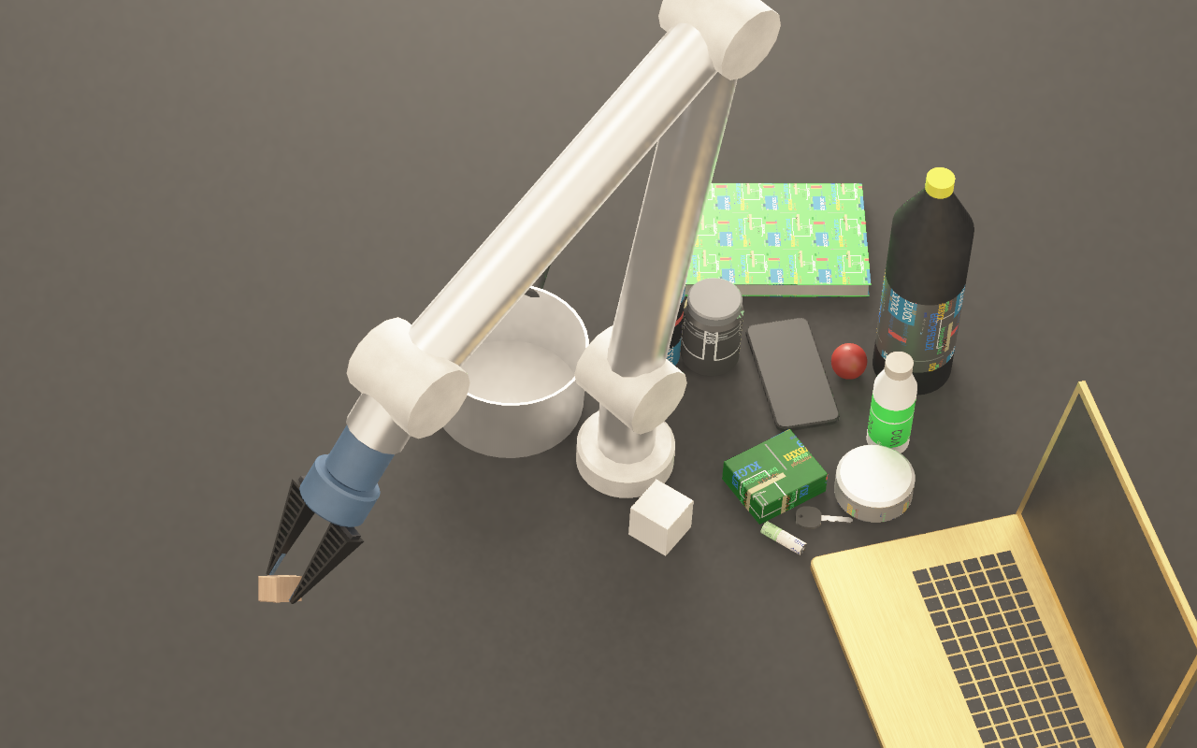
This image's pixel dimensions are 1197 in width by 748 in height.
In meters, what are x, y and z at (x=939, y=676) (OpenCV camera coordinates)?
(0.355, 0.315, 4.266)

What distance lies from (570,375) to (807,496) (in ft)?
0.994

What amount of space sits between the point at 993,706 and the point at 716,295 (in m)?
0.557

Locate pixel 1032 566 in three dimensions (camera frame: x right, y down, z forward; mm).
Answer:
(462, 204, 4360)

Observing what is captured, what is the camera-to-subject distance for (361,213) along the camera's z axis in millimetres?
4651

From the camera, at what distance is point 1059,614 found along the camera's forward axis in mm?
4321

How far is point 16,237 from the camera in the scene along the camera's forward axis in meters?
4.609

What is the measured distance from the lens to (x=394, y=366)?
3913mm

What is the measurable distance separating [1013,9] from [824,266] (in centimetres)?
49.2

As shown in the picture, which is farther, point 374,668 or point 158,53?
point 158,53

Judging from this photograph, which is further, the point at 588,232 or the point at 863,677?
the point at 588,232

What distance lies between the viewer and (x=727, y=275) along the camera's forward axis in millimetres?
4586

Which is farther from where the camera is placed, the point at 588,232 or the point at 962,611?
the point at 588,232

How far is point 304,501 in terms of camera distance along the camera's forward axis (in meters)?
4.022

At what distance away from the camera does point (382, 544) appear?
4.360 meters

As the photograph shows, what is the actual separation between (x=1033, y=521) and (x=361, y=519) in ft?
2.581

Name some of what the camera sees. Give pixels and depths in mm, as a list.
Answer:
- cube (660, 517): 4336 mm
- ball (849, 361): 4497 mm

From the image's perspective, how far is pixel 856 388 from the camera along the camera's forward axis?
4519mm
